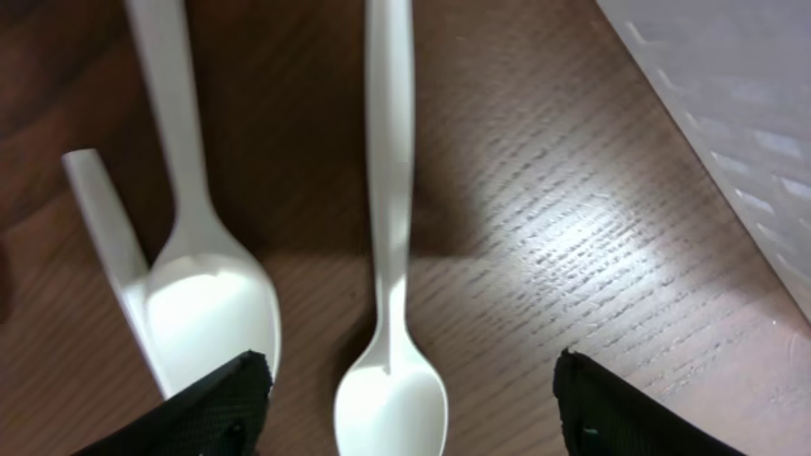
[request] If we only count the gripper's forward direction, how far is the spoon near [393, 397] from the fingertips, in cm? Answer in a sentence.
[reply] Only counting the approach direction, the spoon near [393, 397] is forward of the fingertip plane by 2.4 centimetres.
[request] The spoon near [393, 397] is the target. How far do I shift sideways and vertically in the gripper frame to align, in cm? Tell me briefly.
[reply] Shift 0.4 centimetres to the left and 3.5 centimetres down.
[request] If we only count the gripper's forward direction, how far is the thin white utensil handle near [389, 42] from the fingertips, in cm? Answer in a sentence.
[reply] Only counting the approach direction, the thin white utensil handle near [389, 42] is forward of the fingertip plane by 4.2 centimetres.
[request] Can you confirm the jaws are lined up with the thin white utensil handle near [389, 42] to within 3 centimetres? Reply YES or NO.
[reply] NO
